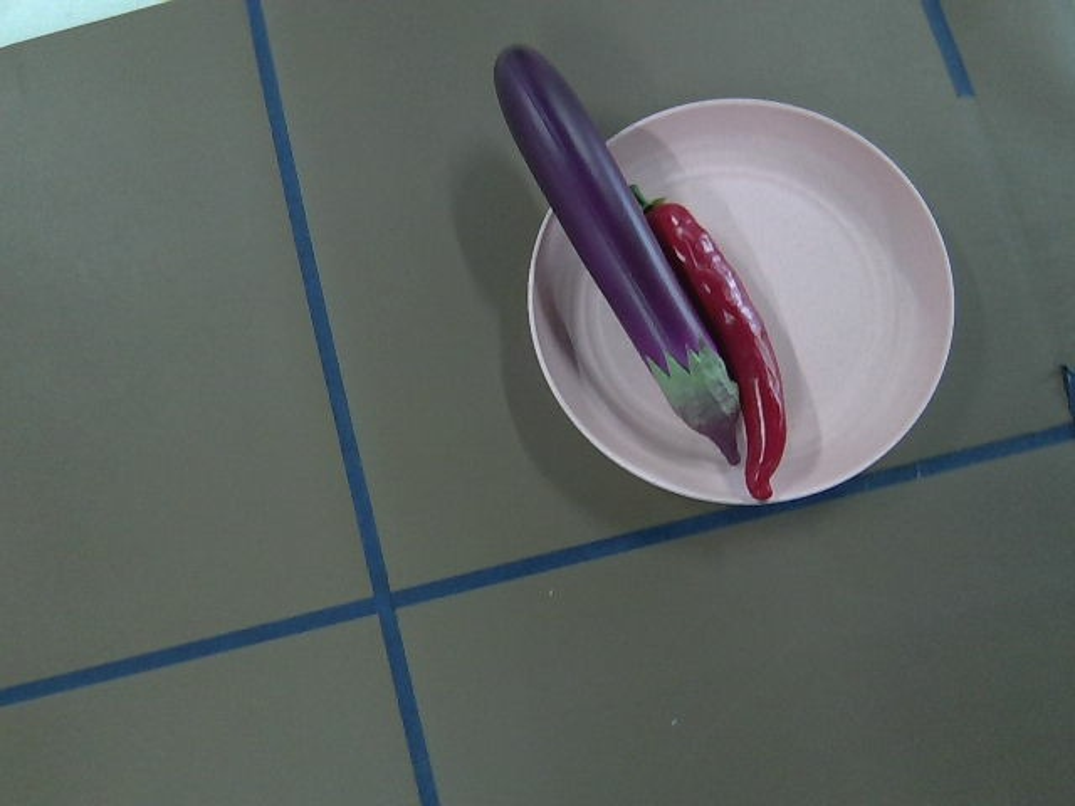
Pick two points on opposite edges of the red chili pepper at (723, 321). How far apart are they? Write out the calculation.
Physical size ≈ 14.9 cm
Edges: (678, 205), (778, 464)
Size in pixels = sqrt((778 - 678)^2 + (464 - 205)^2) = 278 px
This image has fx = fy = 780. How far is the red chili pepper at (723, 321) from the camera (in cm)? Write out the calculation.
Depth = focal length * physical size / size in pixels = 780 * 14.9 / 278 = 41.8 cm
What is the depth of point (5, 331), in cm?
47.3
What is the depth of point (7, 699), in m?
0.442
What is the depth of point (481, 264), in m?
0.463
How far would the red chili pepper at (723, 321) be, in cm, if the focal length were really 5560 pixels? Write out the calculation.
Depth = focal length * physical size / size in pixels = 5560 * 14.9 / 278 = 298.0 cm
